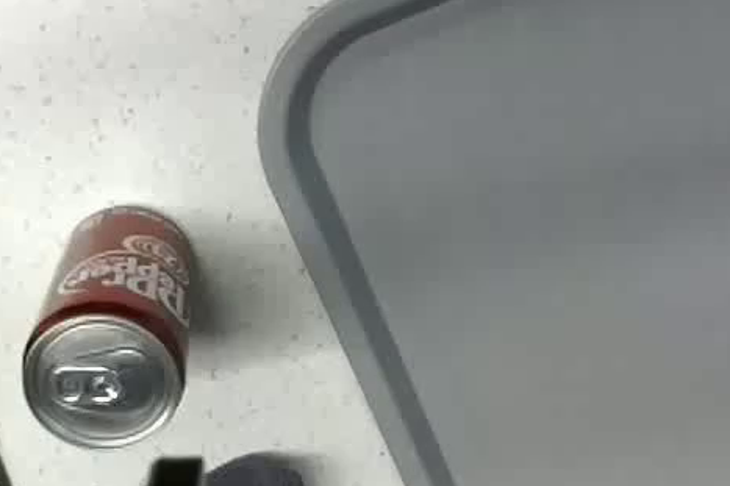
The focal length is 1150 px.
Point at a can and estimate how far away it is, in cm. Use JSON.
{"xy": [105, 347], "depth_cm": 38.5}
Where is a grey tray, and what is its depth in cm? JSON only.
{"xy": [674, 157], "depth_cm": 46.6}
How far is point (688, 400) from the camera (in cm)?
52.0
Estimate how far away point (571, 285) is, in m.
0.492
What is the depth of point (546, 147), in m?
0.463
